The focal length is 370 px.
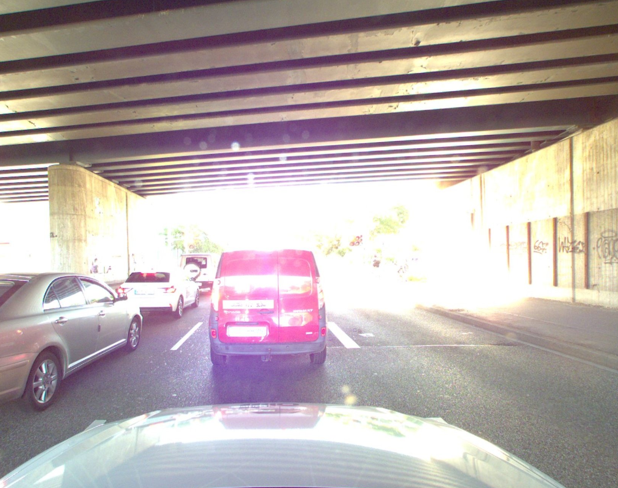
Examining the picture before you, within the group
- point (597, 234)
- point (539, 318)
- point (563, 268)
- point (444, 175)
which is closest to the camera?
point (539, 318)

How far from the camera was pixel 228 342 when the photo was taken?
16.5ft

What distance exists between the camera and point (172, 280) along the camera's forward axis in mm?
9806

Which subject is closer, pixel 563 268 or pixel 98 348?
pixel 98 348

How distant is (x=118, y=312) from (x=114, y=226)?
34.7 ft

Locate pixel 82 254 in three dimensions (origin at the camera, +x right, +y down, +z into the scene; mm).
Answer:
(-7863, 327, 11784)

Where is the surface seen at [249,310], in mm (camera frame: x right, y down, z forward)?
(-882, 933, 5101)

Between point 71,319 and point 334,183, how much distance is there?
632 inches

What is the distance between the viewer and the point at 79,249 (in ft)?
38.4

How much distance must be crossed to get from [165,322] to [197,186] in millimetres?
10479

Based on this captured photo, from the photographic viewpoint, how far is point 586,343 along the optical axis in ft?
21.1

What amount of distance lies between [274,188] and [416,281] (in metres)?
9.44

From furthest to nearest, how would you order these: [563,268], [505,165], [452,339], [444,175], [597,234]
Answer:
[444,175] > [505,165] > [563,268] > [597,234] > [452,339]

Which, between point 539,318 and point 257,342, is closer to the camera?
point 257,342

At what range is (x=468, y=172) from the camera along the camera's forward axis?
17879mm

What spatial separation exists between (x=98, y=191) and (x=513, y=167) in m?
14.9

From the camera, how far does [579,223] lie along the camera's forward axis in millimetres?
11131

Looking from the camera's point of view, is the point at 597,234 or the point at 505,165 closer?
the point at 597,234

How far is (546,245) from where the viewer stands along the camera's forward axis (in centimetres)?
1225

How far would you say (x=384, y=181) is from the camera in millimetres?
18883

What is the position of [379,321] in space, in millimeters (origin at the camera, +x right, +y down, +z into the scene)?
(1676, 1933, 9406)

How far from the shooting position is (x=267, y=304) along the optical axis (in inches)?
203

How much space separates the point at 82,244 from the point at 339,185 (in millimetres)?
12143
